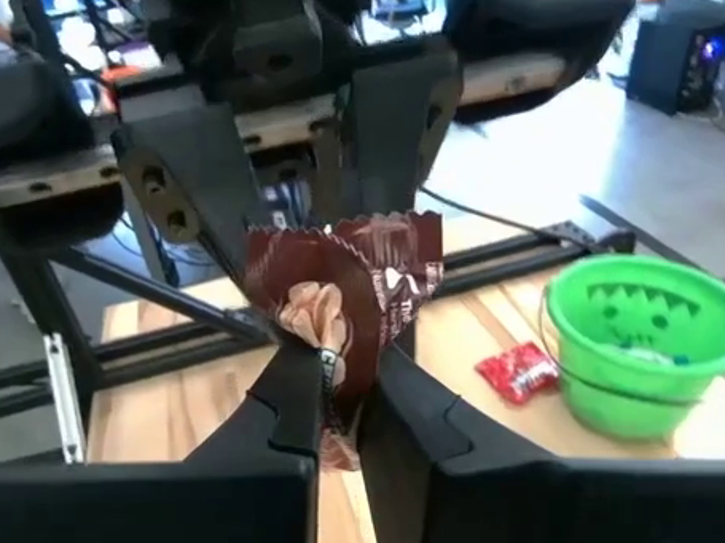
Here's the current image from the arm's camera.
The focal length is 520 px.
Q1. Find the depth of the spot at x=8, y=332.
A1. 207.8 cm

Q2. How far is the spot at x=356, y=110 from me, looking through this camera?
A2. 12.7 cm

Q3. If I'm looking through this camera, how far away is the spot at x=319, y=99?
A3. 14.6 cm

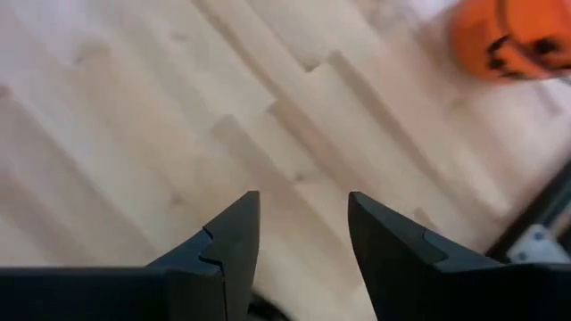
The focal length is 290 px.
Q4. Find the depth of the spot at x=341, y=182.
A4. 29.8 cm

Q5. How far is the spot at x=181, y=141 from me, looking through this camera?
A5. 27.5 cm

Q6. If I'm looking through this camera, how far away is the spot at x=430, y=306?
A6. 6.1 cm

